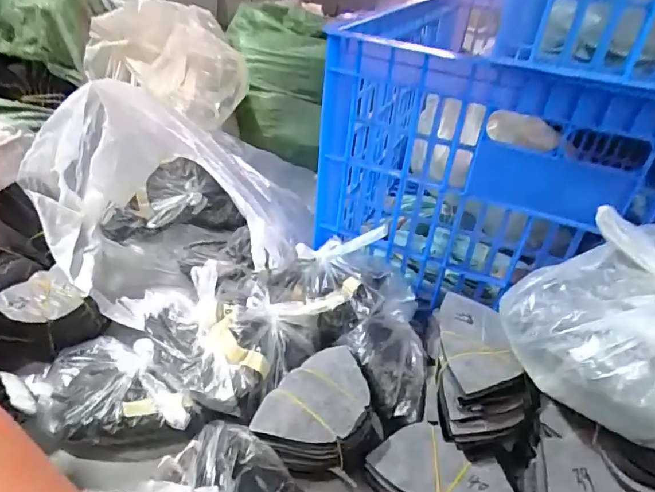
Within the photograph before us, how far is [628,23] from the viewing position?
0.41m

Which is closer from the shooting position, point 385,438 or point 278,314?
point 385,438

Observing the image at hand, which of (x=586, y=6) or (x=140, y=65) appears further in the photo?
(x=140, y=65)

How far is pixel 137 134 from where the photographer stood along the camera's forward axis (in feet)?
2.13

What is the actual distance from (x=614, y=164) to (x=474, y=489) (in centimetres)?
39.2

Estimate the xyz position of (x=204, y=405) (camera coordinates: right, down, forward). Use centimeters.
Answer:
(-14.9, 19.1, 56.4)

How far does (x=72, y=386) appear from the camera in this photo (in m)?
0.57

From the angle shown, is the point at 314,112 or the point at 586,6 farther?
the point at 314,112

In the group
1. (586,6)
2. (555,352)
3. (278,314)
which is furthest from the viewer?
(278,314)

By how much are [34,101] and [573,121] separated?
0.97 meters

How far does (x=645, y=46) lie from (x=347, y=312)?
45.6 centimetres

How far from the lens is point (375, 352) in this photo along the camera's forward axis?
61.4cm

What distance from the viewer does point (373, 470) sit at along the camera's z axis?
1.753 ft

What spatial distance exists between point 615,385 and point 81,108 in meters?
0.74

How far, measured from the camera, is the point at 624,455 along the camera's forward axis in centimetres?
47.8

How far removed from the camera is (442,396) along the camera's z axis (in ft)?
1.88

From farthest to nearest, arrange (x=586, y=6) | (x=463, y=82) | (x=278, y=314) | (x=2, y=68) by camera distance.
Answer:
(x=2, y=68)
(x=278, y=314)
(x=463, y=82)
(x=586, y=6)

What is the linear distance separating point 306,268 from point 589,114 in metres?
0.42

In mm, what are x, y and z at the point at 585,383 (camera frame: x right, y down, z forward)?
(245, 130, 448)

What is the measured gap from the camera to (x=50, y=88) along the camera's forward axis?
3.059 ft

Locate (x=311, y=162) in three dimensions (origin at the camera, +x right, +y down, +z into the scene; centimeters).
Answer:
(-3.5, -18.3, 100.7)

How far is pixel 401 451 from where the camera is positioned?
546mm

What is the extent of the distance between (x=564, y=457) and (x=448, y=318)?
0.20m
